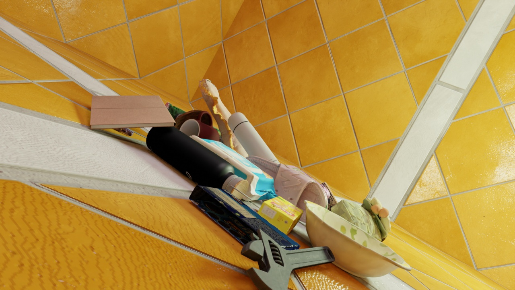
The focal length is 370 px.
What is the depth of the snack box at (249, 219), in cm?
51.1
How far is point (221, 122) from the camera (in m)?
0.992
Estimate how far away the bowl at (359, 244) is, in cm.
65.1
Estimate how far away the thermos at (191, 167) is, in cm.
64.5
